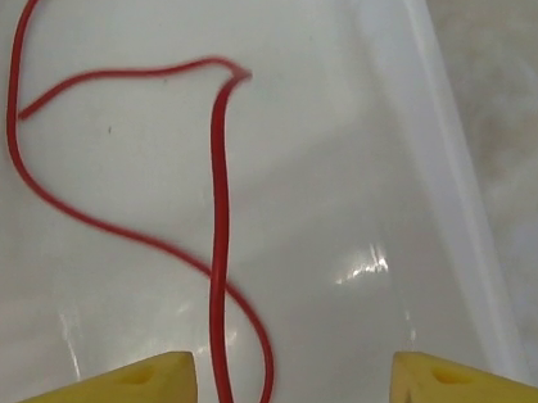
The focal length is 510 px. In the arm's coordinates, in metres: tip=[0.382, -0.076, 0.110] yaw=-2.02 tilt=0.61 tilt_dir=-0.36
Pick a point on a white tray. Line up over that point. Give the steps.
White tray: pixel (362, 258)
Going straight down, the gripper lands at: (308, 320)
Error right in the image ≈ 0.020 m
Error up in the image ≈ 0.023 m
Image right, in the arm's axes = (cos(yaw), sin(yaw)) = (cos(-2.02), sin(-2.02)) = (-0.434, -0.901)
Image up, in the arm's axes = (-sin(yaw), cos(yaw)) = (0.901, -0.434)
Move = error right · image right + error up · image up = 0.020 · (-0.434, -0.901) + 0.023 · (0.901, -0.434) = (0.012, -0.028) m
Goal = tip + move = (0.382, -0.076) + (0.012, -0.028) = (0.394, -0.104) m
Length of the move = √(0.012² + (-0.028)²) = 0.030 m
Lined up before the move (within 0.02 m)? 0.030 ≥ 0.02, so no
